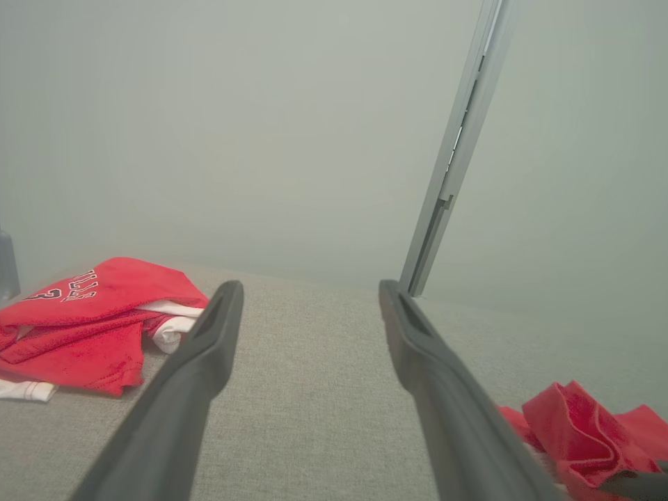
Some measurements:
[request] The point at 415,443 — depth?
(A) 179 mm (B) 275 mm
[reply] (B)
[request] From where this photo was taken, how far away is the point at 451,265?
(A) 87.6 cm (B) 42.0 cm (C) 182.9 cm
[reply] (A)
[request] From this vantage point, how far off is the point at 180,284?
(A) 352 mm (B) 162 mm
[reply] (A)
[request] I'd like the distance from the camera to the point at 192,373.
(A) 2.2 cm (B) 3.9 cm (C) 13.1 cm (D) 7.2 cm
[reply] (D)
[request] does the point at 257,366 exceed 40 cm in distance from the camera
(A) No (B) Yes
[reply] (A)
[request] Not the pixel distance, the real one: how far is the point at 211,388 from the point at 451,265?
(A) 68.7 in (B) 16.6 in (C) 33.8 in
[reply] (C)
